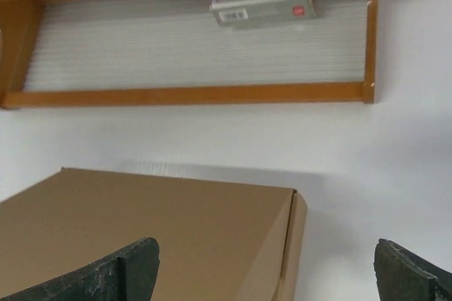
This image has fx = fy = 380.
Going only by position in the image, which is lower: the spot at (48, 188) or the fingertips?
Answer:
The fingertips
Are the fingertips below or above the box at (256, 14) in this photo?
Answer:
Below
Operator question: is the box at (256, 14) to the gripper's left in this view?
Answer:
Yes
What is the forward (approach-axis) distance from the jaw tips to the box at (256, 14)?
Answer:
35.8 cm
